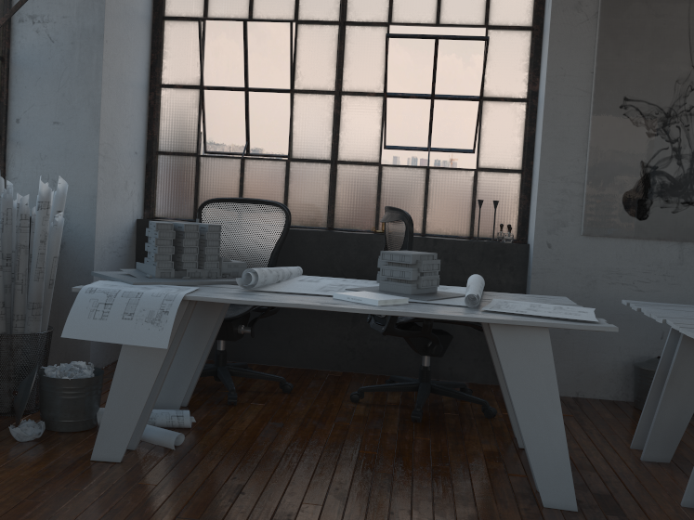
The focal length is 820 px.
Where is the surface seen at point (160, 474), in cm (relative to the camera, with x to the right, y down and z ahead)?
(-72, 83, 315)

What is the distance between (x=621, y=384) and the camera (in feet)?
16.5

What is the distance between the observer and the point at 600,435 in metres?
4.19

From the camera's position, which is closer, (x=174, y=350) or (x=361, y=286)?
(x=174, y=350)

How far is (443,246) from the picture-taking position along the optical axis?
5.23 meters

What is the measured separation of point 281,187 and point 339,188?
0.39m

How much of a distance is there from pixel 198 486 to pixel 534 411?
1.28m

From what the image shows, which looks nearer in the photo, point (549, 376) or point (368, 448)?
point (549, 376)

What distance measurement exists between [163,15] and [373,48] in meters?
1.42

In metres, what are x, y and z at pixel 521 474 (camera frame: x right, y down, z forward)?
(0.72, 0.89, 3.47)

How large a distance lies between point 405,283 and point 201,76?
257cm

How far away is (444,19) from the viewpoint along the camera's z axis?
529 cm

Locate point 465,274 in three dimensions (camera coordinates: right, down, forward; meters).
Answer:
(0.74, 0.09, 5.22)

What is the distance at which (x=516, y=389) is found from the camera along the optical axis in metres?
3.10

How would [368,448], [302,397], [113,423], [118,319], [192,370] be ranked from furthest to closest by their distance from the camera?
[302,397] → [192,370] → [368,448] → [113,423] → [118,319]

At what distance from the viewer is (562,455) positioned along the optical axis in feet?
10.1

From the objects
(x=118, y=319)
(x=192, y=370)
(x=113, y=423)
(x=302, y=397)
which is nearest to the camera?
(x=118, y=319)

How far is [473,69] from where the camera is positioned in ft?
16.9

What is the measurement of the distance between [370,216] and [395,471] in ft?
7.60

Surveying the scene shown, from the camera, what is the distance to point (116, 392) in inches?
127

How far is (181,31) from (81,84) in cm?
104

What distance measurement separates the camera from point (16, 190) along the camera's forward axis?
186 inches

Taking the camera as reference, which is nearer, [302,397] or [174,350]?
[174,350]
